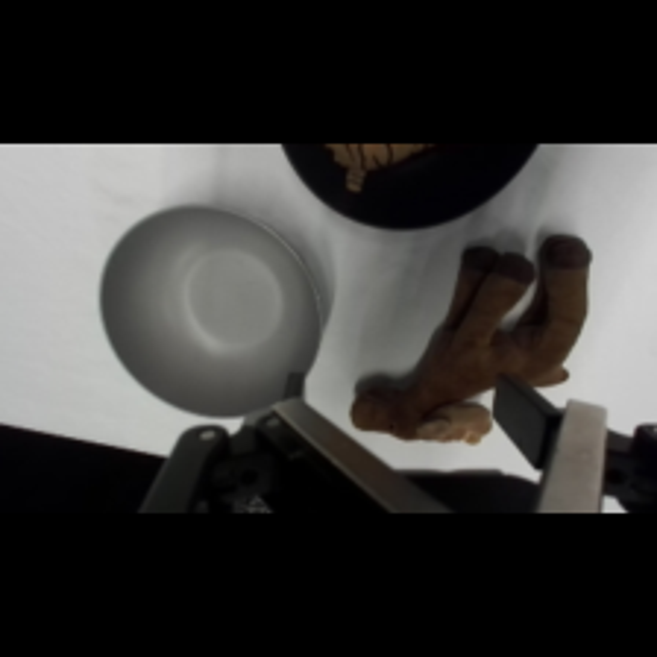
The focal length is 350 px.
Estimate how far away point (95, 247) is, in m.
0.319
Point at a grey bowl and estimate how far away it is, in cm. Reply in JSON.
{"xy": [212, 312], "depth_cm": 33.1}
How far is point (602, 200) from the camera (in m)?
0.277
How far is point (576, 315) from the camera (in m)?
0.260
